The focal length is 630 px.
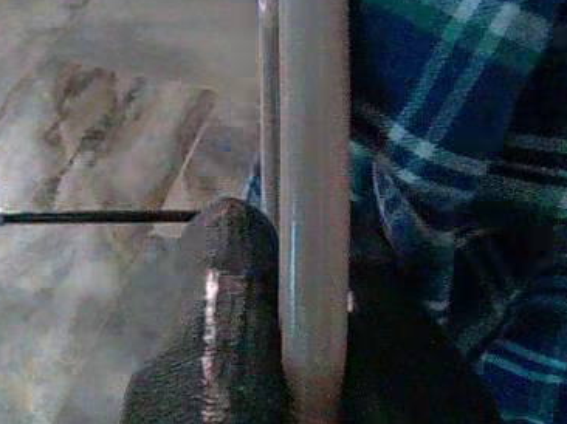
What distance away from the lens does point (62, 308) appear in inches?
29.12

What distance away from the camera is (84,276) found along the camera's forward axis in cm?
77.0

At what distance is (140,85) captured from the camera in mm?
969

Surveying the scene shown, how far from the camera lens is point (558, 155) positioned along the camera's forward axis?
0.09m

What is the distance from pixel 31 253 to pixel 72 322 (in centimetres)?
11.0

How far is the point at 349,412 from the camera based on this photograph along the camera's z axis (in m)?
0.06

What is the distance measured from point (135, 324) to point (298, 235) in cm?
72.5

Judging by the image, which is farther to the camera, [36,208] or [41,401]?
[36,208]

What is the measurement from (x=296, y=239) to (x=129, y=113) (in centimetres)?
91.3

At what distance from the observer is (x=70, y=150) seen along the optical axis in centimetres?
87.0

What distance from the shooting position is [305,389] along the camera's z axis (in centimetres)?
6.2

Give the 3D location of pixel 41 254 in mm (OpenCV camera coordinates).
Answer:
(-306, 54, 772)

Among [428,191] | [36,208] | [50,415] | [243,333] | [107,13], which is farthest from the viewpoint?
[107,13]

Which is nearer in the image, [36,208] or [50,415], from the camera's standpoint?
[50,415]

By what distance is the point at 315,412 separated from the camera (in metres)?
0.06

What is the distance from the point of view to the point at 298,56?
6.6 cm

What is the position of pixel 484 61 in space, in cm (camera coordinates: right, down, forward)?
(2.3, -1.8, 7.5)

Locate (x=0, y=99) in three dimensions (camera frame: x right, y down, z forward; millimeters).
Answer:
(-417, -165, 891)

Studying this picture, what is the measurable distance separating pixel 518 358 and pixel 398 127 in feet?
0.15

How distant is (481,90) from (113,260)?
75.8 cm

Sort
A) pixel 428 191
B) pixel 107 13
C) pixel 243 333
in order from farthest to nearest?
pixel 107 13, pixel 428 191, pixel 243 333

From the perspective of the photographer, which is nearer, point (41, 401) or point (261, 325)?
point (261, 325)
